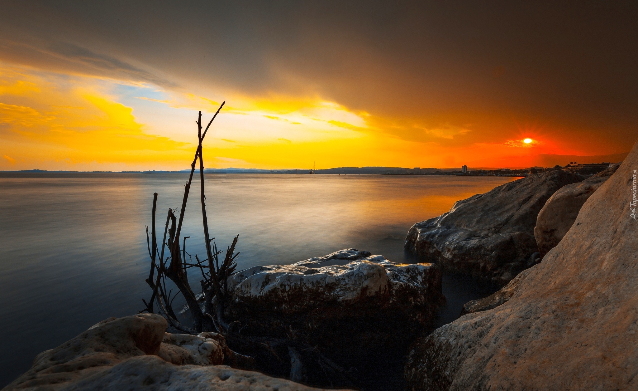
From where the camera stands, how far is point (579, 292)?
230 centimetres

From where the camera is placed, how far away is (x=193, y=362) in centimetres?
240

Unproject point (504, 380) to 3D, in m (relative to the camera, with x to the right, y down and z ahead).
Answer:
(1.31, 1.31, 2.00)

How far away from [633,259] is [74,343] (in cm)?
408

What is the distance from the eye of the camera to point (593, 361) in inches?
65.3

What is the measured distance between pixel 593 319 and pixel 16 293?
1054cm

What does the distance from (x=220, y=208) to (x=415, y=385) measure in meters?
21.6

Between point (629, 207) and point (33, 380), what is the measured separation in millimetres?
4503

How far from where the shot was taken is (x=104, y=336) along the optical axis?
6.88 ft

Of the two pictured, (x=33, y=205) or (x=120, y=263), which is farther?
(x=33, y=205)

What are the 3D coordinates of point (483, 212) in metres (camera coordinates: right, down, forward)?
(4.82, 0.50, 8.29)

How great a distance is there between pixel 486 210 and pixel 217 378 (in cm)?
866

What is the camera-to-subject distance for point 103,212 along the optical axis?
65.0 ft

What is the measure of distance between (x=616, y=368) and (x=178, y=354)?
116 inches

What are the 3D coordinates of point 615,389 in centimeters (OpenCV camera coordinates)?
(155, 101, 148)

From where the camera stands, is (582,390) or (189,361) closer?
(582,390)

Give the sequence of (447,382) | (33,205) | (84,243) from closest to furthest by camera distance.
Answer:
1. (447,382)
2. (84,243)
3. (33,205)

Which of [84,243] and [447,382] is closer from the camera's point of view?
[447,382]

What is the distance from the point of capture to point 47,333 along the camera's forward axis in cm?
530

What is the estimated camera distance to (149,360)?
65.4 inches

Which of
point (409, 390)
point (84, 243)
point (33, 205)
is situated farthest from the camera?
point (33, 205)

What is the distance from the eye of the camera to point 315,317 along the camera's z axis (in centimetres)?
423

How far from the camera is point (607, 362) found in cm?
160
